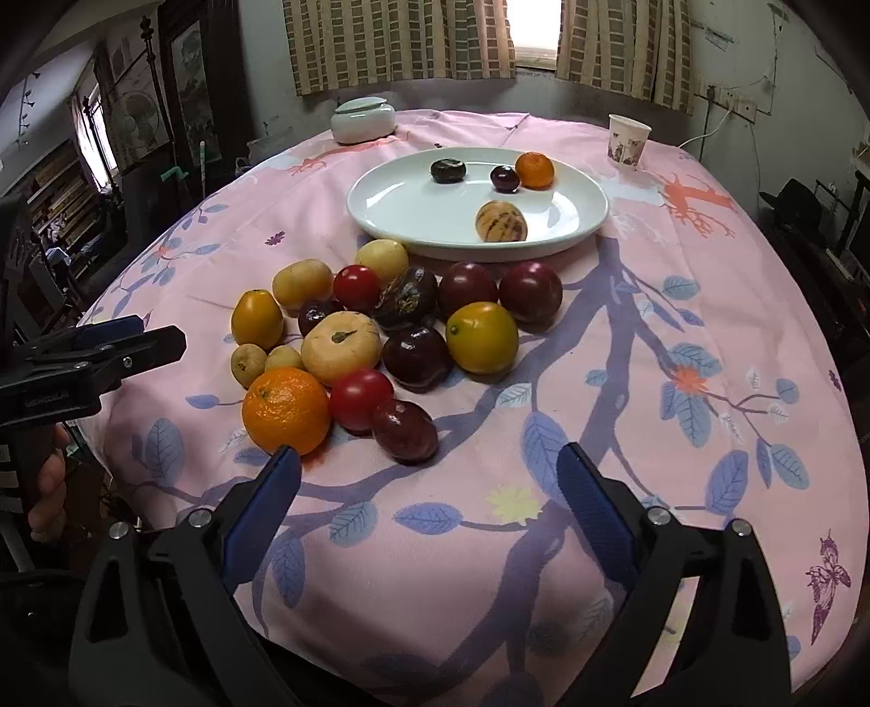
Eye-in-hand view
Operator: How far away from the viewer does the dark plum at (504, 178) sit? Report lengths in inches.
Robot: 12.6 in, roughly.
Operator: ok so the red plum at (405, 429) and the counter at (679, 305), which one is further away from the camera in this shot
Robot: The counter sits farther back.
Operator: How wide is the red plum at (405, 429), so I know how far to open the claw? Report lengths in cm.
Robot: About 3.4 cm across.
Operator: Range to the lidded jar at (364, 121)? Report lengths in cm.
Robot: 52.9 cm, roughly.
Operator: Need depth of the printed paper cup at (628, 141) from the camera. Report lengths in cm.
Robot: The printed paper cup at (628, 141) sits about 36.9 cm away.
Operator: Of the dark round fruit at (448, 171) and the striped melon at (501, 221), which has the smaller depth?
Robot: The striped melon.
